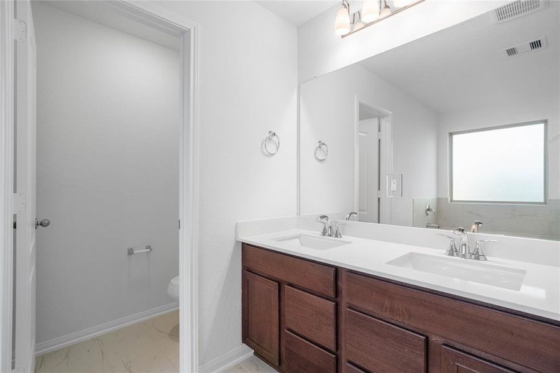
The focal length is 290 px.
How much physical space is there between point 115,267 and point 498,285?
8.55ft

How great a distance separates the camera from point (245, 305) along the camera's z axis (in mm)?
1921

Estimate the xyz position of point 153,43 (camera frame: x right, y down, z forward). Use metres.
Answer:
(-1.15, -1.30, 2.63)

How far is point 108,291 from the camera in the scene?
236 cm

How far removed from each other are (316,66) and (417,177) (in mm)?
1121

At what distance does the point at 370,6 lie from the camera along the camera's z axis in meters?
1.70

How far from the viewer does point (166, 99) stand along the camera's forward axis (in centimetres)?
273

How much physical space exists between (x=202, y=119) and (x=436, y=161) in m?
1.39

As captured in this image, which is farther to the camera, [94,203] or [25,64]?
[94,203]

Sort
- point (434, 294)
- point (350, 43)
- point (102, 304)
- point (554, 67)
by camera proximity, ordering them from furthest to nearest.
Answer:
1. point (102, 304)
2. point (350, 43)
3. point (554, 67)
4. point (434, 294)

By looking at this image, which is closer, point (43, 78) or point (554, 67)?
point (554, 67)

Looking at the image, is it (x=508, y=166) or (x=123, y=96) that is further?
(x=123, y=96)

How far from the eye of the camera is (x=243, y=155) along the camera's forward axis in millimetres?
1966

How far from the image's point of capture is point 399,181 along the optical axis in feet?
5.79

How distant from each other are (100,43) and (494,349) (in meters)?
3.04

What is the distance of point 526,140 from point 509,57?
0.40 meters

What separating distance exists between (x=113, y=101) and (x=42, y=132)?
561 mm

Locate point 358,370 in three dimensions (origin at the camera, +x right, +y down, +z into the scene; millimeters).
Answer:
(351, 820, 1278)

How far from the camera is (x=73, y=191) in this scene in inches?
86.2

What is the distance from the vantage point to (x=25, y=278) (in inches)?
53.4

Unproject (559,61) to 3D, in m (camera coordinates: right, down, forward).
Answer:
(1.19, -0.53, 1.23)

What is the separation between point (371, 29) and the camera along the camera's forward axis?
1.84 m

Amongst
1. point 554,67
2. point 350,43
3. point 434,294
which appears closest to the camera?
point 434,294
